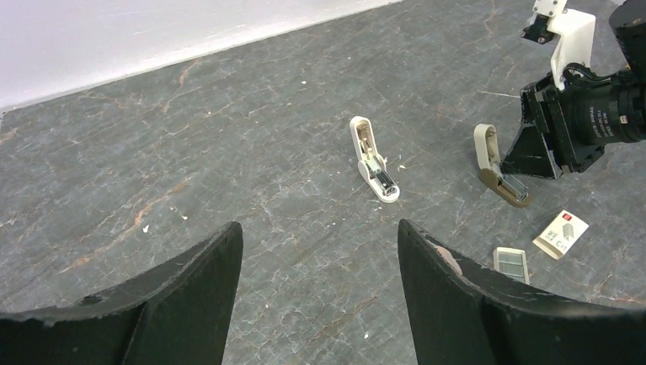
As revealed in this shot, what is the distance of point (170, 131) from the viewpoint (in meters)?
0.54

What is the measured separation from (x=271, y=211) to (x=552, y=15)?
34.8 centimetres

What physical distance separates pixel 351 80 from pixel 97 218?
41.5 cm

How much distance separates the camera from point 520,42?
637mm

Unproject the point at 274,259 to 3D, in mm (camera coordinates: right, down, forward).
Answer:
(-54, 87, 413)

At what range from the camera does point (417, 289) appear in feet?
0.39

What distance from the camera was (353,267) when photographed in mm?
403

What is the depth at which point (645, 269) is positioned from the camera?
38.8 centimetres

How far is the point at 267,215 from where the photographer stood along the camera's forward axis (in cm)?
44.7

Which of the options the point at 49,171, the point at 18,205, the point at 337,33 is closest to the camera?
the point at 18,205

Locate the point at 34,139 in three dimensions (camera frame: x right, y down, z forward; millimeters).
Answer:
(-433, -65, 541)

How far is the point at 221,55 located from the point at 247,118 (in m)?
0.17

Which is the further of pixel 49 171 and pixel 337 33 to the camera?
pixel 337 33

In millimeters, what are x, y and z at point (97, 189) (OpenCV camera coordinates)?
(-300, 10, 481)

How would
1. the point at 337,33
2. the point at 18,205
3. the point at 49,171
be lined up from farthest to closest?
the point at 337,33, the point at 49,171, the point at 18,205

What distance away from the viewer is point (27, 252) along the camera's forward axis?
430mm

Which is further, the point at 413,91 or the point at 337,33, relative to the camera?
the point at 337,33

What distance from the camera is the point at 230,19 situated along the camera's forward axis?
25.79 inches

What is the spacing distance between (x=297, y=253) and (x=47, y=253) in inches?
11.74

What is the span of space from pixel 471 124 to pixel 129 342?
0.54m

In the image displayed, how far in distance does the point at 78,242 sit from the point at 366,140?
372 millimetres

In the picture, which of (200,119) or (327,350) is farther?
(200,119)

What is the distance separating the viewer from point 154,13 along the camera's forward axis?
1.955 ft
